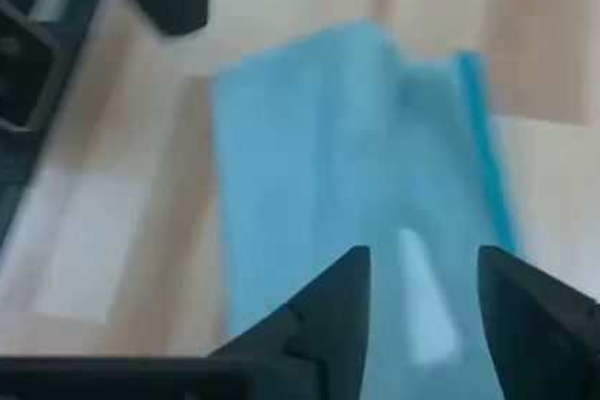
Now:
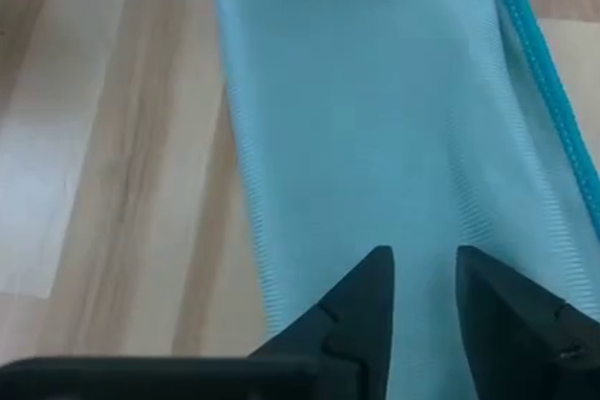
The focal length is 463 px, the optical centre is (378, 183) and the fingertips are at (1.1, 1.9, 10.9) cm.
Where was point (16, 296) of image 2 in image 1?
[80, 321]
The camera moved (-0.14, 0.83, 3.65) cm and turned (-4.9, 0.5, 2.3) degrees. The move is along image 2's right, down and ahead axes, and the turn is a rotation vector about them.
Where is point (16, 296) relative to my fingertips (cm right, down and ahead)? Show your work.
In image 1: (80, 321)
Lens distortion: small
With the camera's turn undone = (80, 321) rotated by (4.9, -0.5, -2.3) degrees = (86, 291)
Parallax in x = 86 - 16 = 70 px
Pixels from centre = 86 - 378 = -292 px
Depth = (focal length * move right - pixels from centre * move ahead) / parallax = (463 * (-0.14) - (-292) * 3.65) / 70 = (-64.82 - (-1065.8)) / 70 = 1000.98 / 70 = 14.3 cm
Right of the camera ~ -11.3 cm
Down from the camera ~ 3.6 cm
Offset = (right, down, depth) - fingertips = (-11.3, 3.6, 14.3) - (1.1, 1.9, 10.9) = (-12.4, 1.7, 3.4) cm
Would the fingertips close on that exact spot? no
